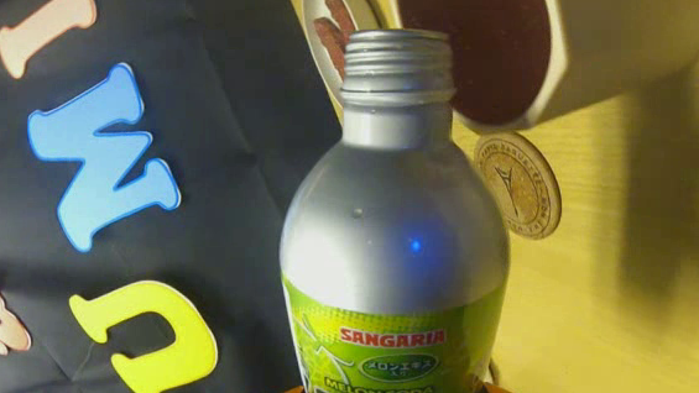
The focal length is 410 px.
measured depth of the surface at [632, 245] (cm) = 19.6
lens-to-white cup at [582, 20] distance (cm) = 7.3
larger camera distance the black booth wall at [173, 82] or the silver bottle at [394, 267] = black booth wall
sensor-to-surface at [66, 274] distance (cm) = 73.2
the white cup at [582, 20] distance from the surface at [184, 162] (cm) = 77.3
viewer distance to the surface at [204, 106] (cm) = 74.5
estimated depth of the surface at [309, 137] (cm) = 77.6
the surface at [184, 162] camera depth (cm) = 75.0
